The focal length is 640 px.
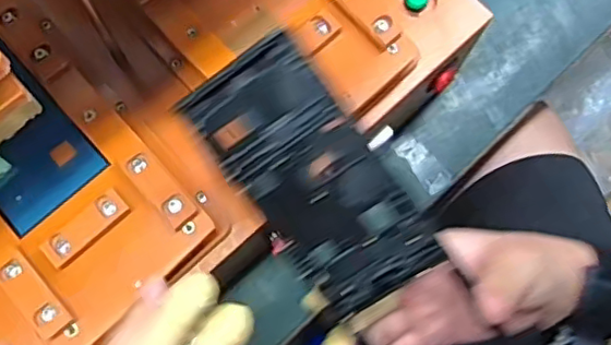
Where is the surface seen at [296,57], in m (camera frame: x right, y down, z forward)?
(-0.005, -0.058, 0.324)

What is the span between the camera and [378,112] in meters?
0.468

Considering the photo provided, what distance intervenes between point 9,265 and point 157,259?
0.088 metres

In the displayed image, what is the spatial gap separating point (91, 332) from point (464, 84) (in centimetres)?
38.6

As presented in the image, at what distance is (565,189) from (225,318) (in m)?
0.474

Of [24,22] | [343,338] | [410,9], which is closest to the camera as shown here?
[343,338]

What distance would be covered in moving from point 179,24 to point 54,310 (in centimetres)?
20.0

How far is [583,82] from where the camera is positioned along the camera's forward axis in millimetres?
1026

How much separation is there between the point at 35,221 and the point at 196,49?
0.151 m

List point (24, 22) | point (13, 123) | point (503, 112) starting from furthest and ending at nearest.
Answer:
point (503, 112) → point (24, 22) → point (13, 123)

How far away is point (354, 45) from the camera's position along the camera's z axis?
0.437 meters

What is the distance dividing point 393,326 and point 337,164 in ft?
0.423

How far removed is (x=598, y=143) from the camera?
1.142m

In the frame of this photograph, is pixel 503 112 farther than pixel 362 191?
Yes

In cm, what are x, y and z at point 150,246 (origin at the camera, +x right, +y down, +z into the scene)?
(-9.6, 4.5, 39.6)

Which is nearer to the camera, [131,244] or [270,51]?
[270,51]

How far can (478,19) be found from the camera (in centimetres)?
48.0

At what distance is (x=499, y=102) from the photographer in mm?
590

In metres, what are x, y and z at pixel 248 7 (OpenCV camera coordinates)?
(-0.040, -0.114, 0.445)

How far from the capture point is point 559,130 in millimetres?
695

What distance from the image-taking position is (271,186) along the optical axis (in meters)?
0.344

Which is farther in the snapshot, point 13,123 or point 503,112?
point 503,112

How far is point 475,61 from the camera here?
23.81 inches
